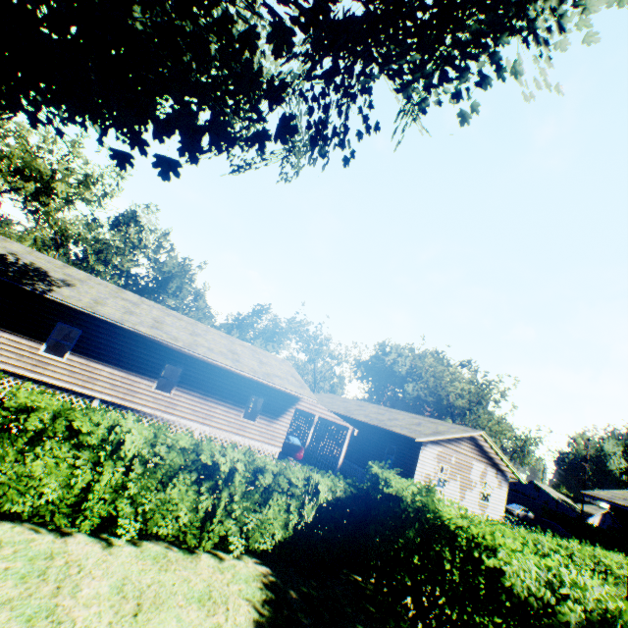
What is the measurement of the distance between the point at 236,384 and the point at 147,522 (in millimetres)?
10935

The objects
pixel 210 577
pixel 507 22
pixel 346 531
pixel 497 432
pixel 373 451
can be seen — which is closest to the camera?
pixel 210 577

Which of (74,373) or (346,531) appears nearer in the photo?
(346,531)

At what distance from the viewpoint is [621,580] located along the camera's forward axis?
1568 centimetres

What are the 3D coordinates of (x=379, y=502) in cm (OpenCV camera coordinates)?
(201, 581, 966)

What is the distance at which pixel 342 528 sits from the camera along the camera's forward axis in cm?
898

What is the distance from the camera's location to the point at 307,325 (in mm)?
60938

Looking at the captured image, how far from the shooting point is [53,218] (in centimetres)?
4666

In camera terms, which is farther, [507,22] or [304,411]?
[304,411]

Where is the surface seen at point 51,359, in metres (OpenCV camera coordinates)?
(-11.98, 2.08, 14.33)

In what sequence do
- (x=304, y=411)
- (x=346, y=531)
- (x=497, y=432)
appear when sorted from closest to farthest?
(x=346, y=531) < (x=304, y=411) < (x=497, y=432)

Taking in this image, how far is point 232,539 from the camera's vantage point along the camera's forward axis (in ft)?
24.2

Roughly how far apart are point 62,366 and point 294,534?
13213 mm

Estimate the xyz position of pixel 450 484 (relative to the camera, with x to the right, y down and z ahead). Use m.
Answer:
(9.56, 11.89, 21.92)

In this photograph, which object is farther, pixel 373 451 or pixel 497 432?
pixel 497 432

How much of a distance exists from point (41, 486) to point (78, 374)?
1084cm

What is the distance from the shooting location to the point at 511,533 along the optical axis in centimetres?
644

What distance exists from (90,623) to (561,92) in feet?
43.4

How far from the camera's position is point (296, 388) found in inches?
759

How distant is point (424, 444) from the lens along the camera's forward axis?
21109 mm

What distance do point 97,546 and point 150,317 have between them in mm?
13254

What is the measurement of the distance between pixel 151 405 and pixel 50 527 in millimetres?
10662

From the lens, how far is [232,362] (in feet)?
57.4
